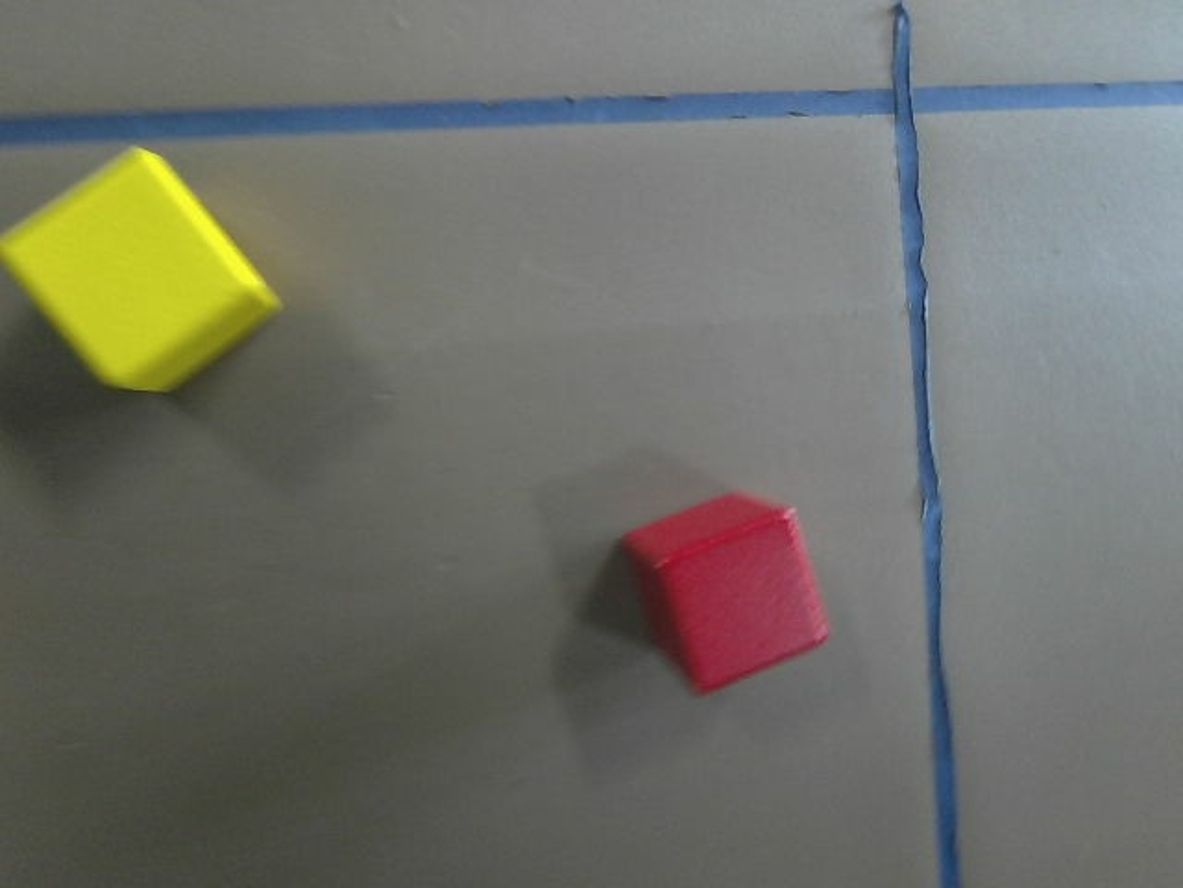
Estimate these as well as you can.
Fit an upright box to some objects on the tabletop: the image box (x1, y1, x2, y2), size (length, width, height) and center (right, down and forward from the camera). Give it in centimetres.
1. red cube: [625, 494, 828, 692]; [5.3, 5.2, 4.9]; [4.4, 4.9, 30.5] cm

